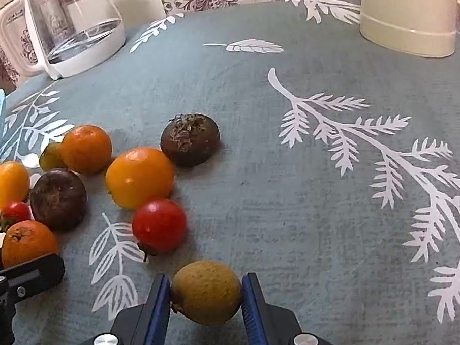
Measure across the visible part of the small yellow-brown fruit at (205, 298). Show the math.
Physical span ≈ 2.6 cm
Endpoints: (204, 260), (207, 326)
Span in pixels = sqrt((207 - 204)^2 + (326 - 260)^2) = 66 px
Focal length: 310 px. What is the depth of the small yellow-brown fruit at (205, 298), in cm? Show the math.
Depth = focal length * physical span / span in pixels = 310 * 2.6 / 66 = 12.2 cm
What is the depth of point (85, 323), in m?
0.15
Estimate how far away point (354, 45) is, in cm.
28.4
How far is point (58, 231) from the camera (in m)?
0.20
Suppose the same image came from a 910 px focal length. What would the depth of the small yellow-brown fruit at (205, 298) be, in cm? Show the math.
Depth = focal length * physical span / span in pixels = 910 * 2.6 / 66 = 35.8 cm
